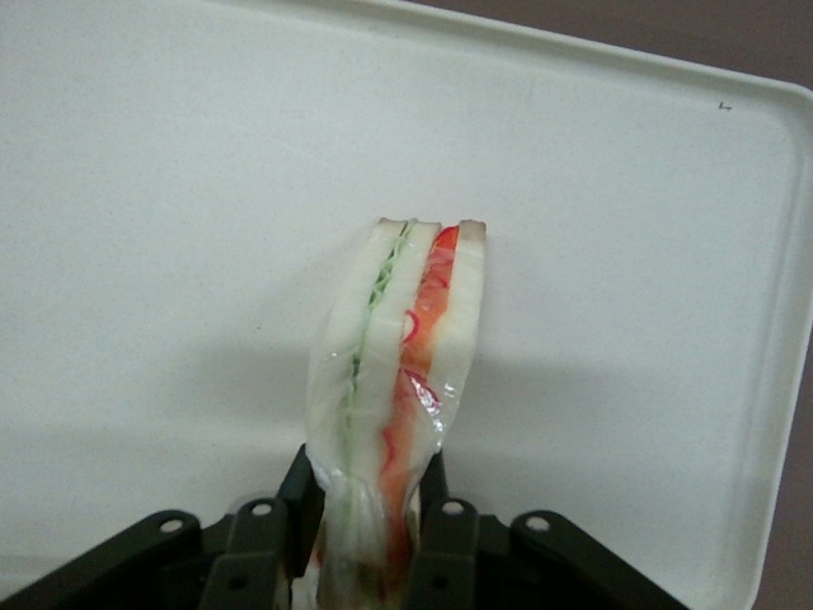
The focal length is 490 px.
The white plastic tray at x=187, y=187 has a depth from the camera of 20.0 cm.
